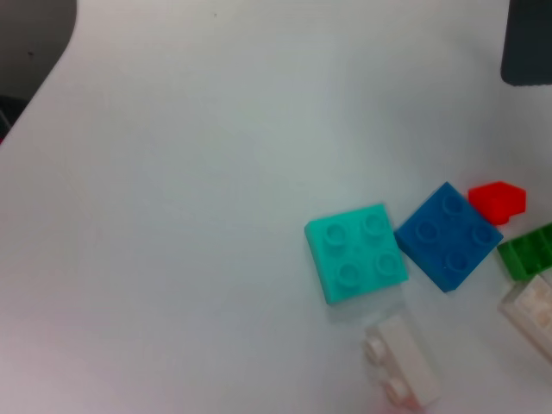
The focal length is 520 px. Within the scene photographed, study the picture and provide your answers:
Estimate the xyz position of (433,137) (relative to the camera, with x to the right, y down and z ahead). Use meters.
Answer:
(0.065, -0.031, 0.224)

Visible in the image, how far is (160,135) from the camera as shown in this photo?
20.6 centimetres

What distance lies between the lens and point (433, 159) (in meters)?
0.221

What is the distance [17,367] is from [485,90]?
216mm

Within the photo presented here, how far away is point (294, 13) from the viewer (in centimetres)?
23.2

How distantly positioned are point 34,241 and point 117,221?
1.13 inches

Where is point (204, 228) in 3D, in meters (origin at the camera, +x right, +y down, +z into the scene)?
(-0.029, 0.007, 0.198)

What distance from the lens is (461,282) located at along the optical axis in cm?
19.8

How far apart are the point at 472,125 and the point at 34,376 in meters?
0.196

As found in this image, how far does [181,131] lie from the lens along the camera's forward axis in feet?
0.682

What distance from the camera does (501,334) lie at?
0.668 ft

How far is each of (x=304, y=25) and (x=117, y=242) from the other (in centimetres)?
12.3

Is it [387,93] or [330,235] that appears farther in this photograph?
[387,93]

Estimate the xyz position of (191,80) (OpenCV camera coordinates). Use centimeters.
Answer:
(-3.6, -5.3, 21.5)

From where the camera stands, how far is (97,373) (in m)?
0.178

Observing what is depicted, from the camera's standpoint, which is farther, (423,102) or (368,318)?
(423,102)

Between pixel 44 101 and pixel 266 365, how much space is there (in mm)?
130

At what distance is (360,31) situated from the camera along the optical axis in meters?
0.234

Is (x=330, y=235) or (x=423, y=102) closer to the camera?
(x=330, y=235)

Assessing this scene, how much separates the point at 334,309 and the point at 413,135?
0.082 metres

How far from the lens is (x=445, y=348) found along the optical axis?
0.651 ft
